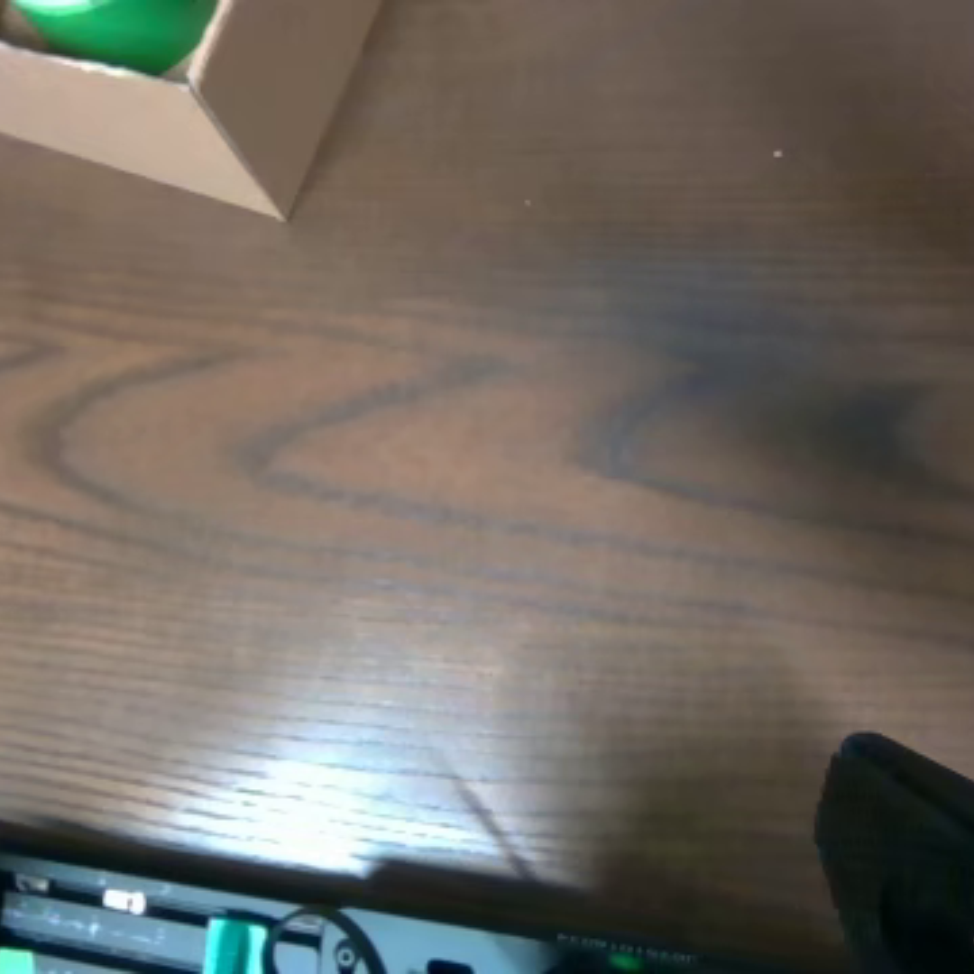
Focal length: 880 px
- tell me up or down in the wrist image to point at the box located at x=209, y=131
= up
- On the wrist camera, does the arm need to shift up or down to be pointed dead at the green roll located at x=125, y=39?
= up
- Which direction, left or right, aligns the end effector with the box located at x=209, y=131?
= left
